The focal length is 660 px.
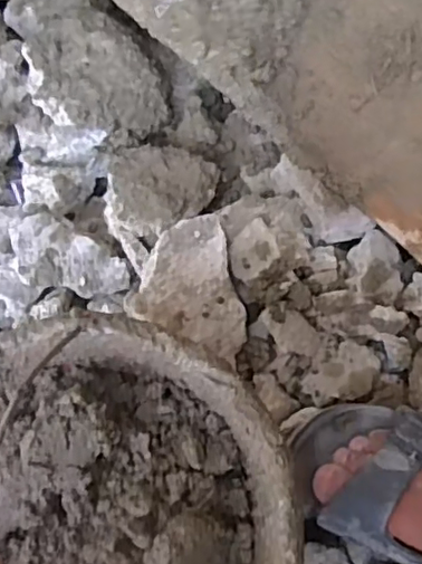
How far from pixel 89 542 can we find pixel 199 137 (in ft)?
1.222

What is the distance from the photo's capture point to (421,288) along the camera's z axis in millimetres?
547

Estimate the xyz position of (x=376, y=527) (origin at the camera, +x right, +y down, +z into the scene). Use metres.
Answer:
(0.110, 0.162, 0.436)

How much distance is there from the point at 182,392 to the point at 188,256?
0.146 m

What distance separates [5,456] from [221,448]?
5.08 inches

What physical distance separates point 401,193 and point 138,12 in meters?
0.275

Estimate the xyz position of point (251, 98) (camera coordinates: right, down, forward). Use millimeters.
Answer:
(35, -154, 550)

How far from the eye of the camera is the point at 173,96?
649 mm

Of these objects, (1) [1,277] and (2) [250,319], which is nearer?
(2) [250,319]

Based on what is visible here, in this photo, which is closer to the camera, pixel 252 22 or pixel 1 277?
pixel 252 22

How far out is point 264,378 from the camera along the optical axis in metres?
0.546

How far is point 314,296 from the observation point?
21.40 inches

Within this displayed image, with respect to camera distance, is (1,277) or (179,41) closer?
(179,41)

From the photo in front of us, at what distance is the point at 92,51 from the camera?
23.81 inches

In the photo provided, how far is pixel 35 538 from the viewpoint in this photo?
0.399 meters

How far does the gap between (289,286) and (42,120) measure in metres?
0.300

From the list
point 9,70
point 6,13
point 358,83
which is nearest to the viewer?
point 358,83

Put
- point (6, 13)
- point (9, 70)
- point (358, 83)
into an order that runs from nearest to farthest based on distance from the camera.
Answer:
point (358, 83) < point (9, 70) < point (6, 13)

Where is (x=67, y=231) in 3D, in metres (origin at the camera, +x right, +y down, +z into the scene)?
(-0.132, -0.047, 0.618)

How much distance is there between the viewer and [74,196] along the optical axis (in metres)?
0.661

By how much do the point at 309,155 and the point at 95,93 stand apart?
211 millimetres

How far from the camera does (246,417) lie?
36.0 cm

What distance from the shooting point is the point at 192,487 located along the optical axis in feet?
1.296
